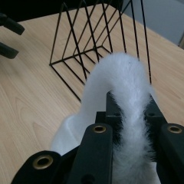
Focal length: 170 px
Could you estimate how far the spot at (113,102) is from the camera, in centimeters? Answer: 9.9 centimeters
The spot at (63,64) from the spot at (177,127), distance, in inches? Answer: 14.9 inches
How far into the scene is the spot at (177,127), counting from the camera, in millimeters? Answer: 68 millimeters
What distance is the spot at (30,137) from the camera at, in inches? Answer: 11.6 inches
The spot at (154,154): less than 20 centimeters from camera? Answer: yes
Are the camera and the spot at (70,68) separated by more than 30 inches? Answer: no
